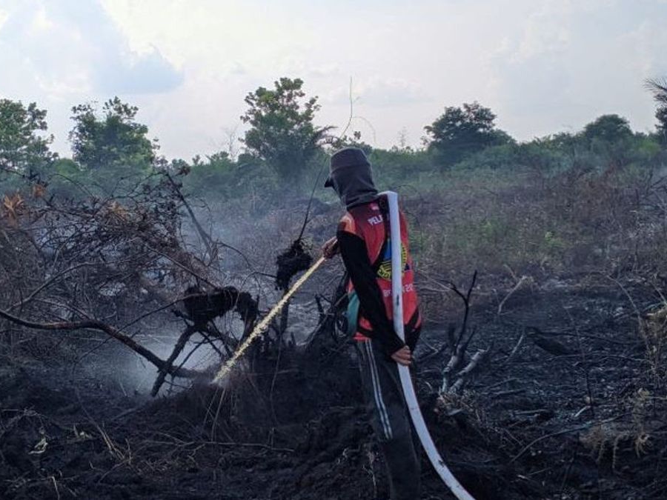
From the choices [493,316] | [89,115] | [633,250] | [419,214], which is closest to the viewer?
[493,316]

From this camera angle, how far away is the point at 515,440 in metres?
5.49

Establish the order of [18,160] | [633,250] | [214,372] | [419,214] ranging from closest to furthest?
1. [214,372]
2. [633,250]
3. [419,214]
4. [18,160]

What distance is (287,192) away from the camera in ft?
77.9

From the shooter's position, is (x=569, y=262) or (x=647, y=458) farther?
(x=569, y=262)

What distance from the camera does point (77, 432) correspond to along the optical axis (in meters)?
5.98

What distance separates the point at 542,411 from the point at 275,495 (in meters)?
2.17

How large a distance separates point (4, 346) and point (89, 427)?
1.91 m

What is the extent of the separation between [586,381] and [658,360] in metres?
0.59

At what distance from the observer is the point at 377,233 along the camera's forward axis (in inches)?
167

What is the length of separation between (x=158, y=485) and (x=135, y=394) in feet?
6.00

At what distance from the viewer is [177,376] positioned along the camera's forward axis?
254 inches

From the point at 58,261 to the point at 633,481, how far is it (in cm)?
514

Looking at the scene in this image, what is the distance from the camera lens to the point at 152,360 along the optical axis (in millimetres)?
6388

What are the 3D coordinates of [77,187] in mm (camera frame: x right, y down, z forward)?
(-2719, -669, 8745)

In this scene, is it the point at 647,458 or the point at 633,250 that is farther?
the point at 633,250

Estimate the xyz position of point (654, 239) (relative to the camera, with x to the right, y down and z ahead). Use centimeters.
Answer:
(426, -14, 1129)

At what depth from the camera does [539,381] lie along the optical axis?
7.01m

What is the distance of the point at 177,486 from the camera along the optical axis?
5.27 meters

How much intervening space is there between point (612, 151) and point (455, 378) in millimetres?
19218

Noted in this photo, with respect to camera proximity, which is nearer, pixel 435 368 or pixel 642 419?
pixel 642 419

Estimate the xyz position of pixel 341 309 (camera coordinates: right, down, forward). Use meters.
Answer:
(0.06, 0.44, 6.14)

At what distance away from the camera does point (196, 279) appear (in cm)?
652
